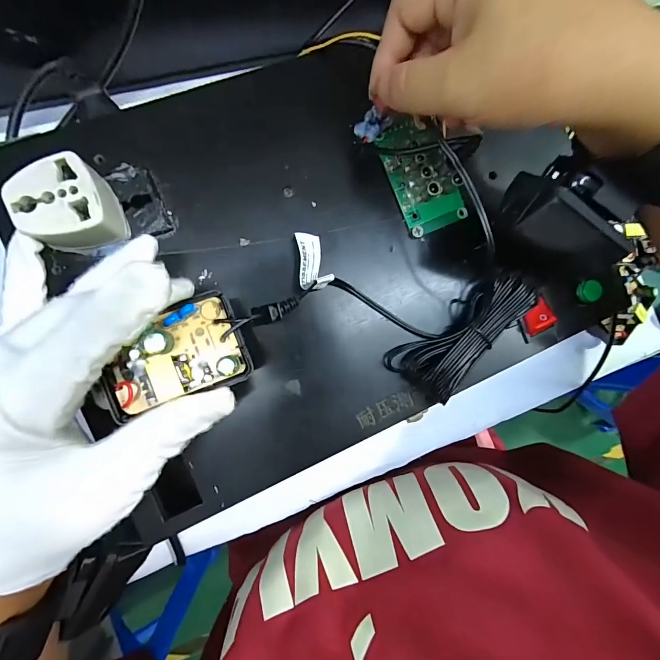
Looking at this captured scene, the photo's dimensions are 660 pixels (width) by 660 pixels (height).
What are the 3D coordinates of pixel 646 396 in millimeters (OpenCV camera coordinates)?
(208, 44, 240)

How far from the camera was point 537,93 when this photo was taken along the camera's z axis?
5.33 inches

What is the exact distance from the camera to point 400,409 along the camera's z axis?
0.226m

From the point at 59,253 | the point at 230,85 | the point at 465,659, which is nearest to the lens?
the point at 465,659

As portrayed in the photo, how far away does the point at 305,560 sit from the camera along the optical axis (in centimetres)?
22.9

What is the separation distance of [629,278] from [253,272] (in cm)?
30.8

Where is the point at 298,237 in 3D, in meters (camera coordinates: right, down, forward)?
(-0.018, -0.052, 0.205)

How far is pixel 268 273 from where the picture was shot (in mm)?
215

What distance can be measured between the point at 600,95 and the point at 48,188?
22.9cm

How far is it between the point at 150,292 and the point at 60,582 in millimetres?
180

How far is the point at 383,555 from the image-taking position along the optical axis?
22.7 cm

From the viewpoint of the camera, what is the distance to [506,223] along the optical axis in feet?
0.612

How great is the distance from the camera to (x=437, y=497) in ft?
0.773

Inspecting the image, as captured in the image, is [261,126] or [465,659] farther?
[261,126]

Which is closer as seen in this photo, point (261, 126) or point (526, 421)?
point (261, 126)

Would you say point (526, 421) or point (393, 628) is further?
point (526, 421)

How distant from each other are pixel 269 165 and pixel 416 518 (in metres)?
0.237

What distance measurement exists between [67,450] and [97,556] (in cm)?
12.2

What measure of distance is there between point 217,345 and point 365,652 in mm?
176

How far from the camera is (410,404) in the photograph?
22.7 cm

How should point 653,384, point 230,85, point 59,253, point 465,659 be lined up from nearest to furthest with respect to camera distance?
point 465,659, point 59,253, point 230,85, point 653,384

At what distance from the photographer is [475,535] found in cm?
21.0

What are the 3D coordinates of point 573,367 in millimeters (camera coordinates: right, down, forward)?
(206, 32, 308)
